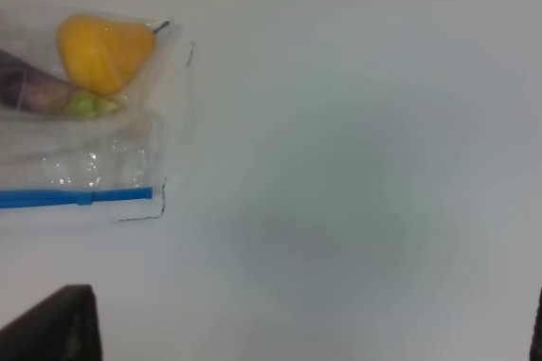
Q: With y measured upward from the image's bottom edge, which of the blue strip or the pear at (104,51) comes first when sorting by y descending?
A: The pear.
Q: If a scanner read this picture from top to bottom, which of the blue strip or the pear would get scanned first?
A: The pear.
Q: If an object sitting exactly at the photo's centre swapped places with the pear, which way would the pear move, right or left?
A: Right.
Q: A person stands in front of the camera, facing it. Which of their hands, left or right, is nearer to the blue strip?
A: Right.
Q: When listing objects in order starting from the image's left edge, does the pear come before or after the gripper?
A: Before.
